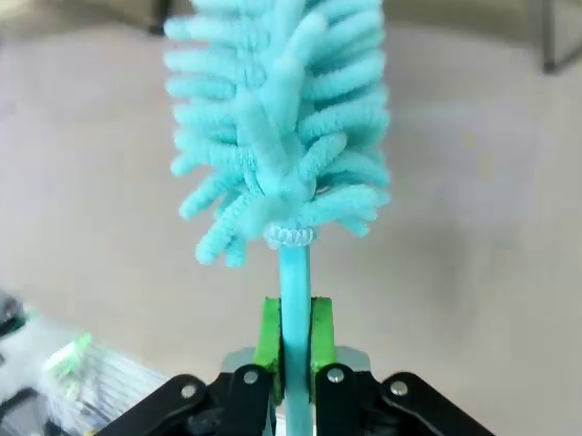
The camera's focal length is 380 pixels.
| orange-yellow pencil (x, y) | Not in frame. |
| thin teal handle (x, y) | [293, 279] |
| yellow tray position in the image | Yellow tray not visible. |
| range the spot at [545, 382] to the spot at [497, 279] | 144 mm. |
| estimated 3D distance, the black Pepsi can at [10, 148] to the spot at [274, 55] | Black Pepsi can not visible. |
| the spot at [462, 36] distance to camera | 303 mm. |
